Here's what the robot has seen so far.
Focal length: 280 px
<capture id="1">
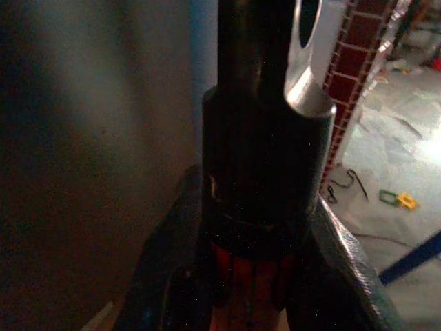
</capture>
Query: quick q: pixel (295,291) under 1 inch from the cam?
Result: No.
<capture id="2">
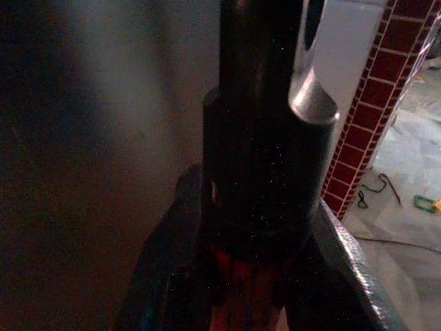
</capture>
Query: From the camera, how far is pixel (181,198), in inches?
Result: 2.9
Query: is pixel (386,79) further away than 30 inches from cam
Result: No.
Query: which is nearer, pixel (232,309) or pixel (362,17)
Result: pixel (232,309)
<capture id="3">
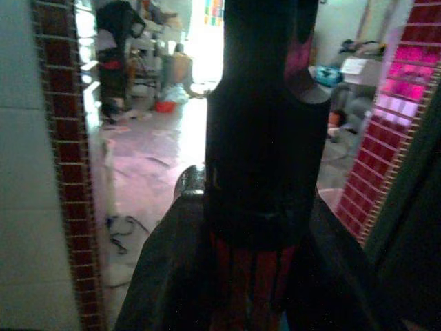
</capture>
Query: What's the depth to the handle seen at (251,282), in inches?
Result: 2.4
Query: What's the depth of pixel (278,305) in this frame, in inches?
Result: 2.6
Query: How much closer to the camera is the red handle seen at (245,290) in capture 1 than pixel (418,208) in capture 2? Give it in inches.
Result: 38.1
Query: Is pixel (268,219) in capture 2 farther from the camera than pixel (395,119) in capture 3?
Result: No.
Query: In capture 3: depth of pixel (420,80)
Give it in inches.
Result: 30.8
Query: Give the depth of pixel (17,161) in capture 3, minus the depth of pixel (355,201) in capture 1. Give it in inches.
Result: -18.8
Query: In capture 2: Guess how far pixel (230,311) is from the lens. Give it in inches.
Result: 2.9
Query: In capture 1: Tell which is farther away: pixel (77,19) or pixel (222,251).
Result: pixel (77,19)
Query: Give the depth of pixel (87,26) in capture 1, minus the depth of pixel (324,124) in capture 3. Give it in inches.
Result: 13.8
